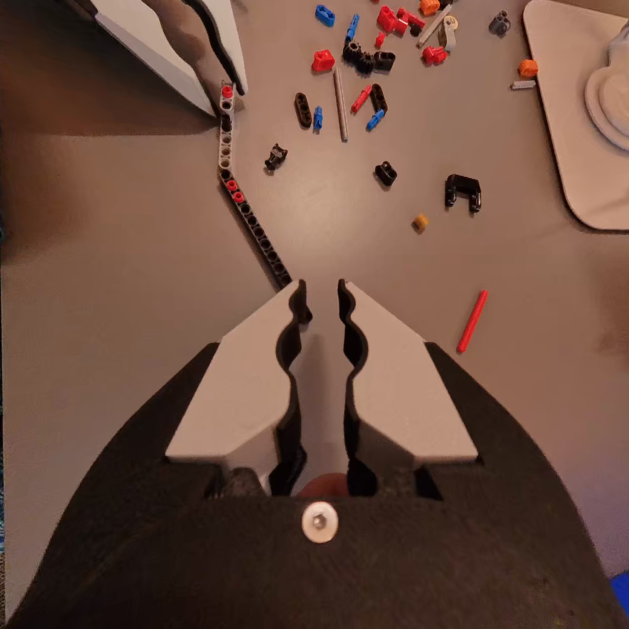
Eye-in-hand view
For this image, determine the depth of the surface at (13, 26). 0.179 m
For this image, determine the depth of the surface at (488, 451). 0.063 m
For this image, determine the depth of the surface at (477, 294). 0.208 m
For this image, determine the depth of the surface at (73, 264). 0.163 m
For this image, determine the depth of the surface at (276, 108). 0.204 m
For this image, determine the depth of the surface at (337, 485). 0.164 m
